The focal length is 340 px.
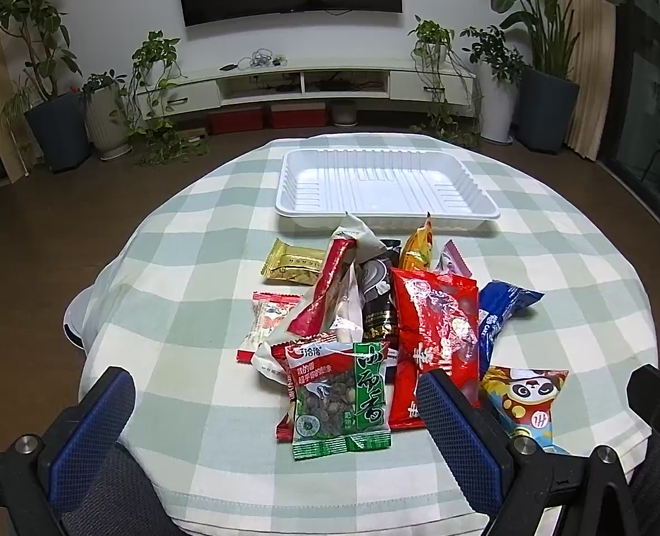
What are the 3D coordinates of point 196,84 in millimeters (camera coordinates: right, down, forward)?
(-725, -1068, 1666)

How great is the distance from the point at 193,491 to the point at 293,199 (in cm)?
34.5

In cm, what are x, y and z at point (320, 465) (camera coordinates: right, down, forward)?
(-0.2, 12.8, 19.7)

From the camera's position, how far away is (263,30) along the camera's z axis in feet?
5.75

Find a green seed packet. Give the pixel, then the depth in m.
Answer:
(341, 399), 0.190 m

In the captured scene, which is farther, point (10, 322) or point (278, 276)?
point (10, 322)

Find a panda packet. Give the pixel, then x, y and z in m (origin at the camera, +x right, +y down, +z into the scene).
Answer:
[527, 401], at (0.133, 0.084, 0.186)

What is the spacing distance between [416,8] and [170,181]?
1.85m

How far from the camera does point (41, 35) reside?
1.27m

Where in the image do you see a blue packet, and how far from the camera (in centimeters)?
[499, 310], 25.5 centimeters

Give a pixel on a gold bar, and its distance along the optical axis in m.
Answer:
(292, 264), 0.323 m

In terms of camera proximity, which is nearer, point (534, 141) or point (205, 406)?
point (205, 406)

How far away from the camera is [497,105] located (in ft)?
5.88

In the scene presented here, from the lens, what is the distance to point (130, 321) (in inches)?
10.85

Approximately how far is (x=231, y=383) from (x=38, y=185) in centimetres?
252.3

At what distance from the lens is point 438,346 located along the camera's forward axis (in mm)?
216

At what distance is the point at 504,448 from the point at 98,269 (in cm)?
137.0

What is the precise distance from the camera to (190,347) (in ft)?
0.86

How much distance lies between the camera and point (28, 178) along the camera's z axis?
1.86 meters

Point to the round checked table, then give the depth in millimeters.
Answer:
(185,274), 329 millimeters

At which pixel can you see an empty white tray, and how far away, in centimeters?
(388, 190), 46.9 centimeters

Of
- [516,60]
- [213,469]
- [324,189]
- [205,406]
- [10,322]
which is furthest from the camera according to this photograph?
[516,60]

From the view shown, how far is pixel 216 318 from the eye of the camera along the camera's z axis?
0.945 feet
